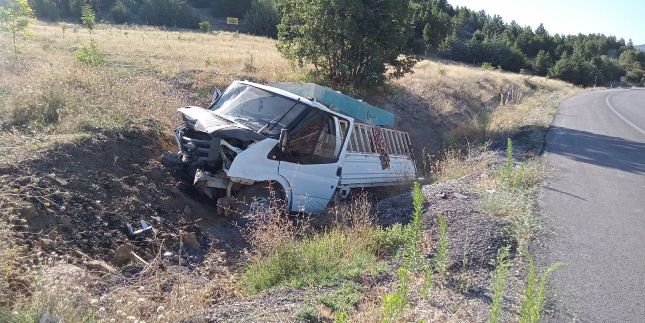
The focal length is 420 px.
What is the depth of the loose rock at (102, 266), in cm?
445.3
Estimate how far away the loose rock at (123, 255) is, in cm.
490.2
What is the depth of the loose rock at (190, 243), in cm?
567.2
